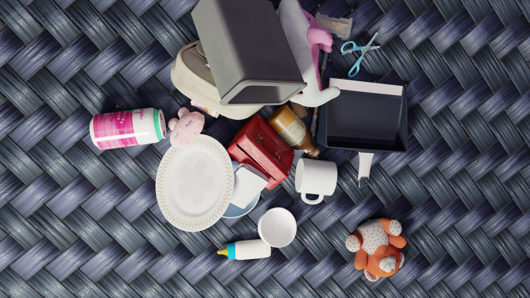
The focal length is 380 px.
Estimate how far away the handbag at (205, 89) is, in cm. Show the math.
Opposite edges: (180, 49), (248, 117)
Physical size ≈ 22.8 cm
Size in pixels = sqrt((248 - 180)^2 + (117 - 49)^2) = 96 px
Depth = focal length * physical size / size in pixels = 380 * 22.8 / 96 = 90.2 cm
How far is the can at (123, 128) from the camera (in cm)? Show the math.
Opposite edges: (89, 133), (165, 123)
Physical size ≈ 18.8 cm
Size in pixels = sqrt((165 - 89)^2 + (133 - 123)^2) = 77 px
Depth = focal length * physical size / size in pixels = 380 * 18.8 / 77 = 92.8 cm
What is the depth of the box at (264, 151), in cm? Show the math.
Opposite edges: (238, 130), (288, 177)
Physical size ≈ 17.1 cm
Size in pixels = sqrt((288 - 238)^2 + (177 - 130)^2) = 69 px
Depth = focal length * physical size / size in pixels = 380 * 17.1 / 69 = 94.2 cm
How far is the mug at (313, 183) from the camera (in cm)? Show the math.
Opposite edges: (315, 159), (315, 204)
Physical size ≈ 12.0 cm
Size in pixels = 204 - 159 = 45 px
Depth = focal length * physical size / size in pixels = 380 * 12.0 / 45 = 101.3 cm
